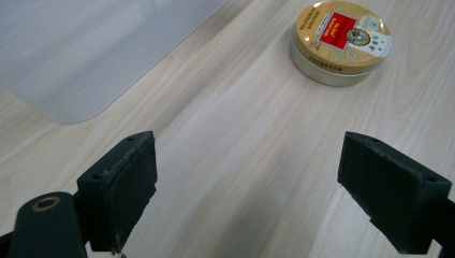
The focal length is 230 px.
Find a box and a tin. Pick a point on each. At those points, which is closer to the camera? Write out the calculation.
Box: pixel (81, 48), depth ≈ 19.1 cm
Tin: pixel (340, 42), depth ≈ 16.6 cm
Comparison: 16.6 < 19.1
Closer: tin
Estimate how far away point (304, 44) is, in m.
0.164
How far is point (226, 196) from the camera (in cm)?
14.1
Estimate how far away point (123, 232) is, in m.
0.069
